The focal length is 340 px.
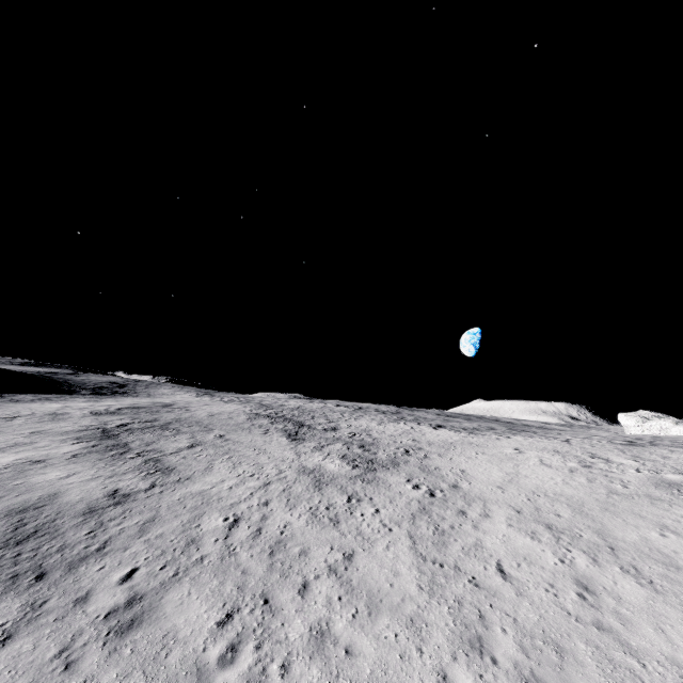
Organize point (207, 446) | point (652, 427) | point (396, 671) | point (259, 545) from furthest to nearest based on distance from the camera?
1. point (652, 427)
2. point (207, 446)
3. point (259, 545)
4. point (396, 671)

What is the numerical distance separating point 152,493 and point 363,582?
11199mm

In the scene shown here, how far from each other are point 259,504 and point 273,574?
514 cm

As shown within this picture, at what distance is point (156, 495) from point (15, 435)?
1649 centimetres

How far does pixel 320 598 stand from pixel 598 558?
8.63 m

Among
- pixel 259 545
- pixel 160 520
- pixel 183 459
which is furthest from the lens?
pixel 183 459

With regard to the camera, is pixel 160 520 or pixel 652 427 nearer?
pixel 160 520

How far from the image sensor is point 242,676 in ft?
23.0

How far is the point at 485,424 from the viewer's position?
5634 cm

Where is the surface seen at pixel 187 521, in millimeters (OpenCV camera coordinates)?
(-6029, 7030, 13352)

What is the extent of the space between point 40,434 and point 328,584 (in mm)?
26092

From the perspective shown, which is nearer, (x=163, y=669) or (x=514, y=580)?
(x=163, y=669)

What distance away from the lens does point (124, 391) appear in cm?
7250

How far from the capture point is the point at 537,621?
823 cm

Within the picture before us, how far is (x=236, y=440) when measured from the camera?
27188 mm

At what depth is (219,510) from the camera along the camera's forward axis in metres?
14.3

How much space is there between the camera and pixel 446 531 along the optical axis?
1255 cm

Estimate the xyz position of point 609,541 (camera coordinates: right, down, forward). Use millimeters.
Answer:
(9051, 6747, 11516)

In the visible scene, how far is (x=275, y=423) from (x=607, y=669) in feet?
108

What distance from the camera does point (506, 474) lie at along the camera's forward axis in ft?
62.7

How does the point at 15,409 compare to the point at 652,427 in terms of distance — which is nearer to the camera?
the point at 15,409

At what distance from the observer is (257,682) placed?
6855 millimetres

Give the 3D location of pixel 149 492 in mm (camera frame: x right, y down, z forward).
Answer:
(-8957, 7061, 15969)
